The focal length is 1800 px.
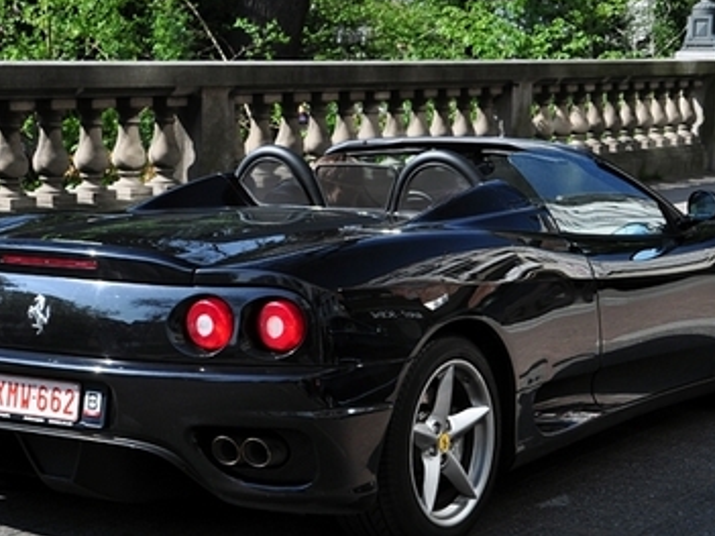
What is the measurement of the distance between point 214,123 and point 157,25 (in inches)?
255

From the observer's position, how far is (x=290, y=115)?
43.0 ft

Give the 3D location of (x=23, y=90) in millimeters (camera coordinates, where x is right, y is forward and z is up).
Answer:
(-1985, 10741, 1053)

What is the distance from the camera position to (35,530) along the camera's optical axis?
586 centimetres

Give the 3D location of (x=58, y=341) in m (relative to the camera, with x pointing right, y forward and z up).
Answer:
(-0.89, 5.37, -0.22)

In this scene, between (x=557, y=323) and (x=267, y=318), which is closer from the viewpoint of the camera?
(x=267, y=318)

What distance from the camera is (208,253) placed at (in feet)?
17.8

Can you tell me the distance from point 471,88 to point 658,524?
9.85m

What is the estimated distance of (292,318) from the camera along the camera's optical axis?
5135mm

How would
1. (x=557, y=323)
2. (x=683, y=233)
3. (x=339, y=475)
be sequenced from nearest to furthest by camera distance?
(x=339, y=475) → (x=557, y=323) → (x=683, y=233)

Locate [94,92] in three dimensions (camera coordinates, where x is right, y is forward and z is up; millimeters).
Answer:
(-1647, 11318, 1098)

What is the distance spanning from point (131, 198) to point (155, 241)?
6.30m

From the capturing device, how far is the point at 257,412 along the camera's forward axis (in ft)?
16.7

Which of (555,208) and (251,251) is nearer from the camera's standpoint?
(251,251)

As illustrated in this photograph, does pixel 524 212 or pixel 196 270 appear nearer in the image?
pixel 196 270

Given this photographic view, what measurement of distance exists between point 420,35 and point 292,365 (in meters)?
18.2

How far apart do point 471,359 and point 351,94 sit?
836cm

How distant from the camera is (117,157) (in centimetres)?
1191

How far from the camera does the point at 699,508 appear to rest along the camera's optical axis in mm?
6193

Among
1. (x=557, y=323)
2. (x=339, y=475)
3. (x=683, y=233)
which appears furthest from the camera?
(x=683, y=233)

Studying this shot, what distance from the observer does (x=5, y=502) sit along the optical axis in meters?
6.21

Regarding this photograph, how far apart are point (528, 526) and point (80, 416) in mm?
1591

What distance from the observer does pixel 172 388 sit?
515 centimetres
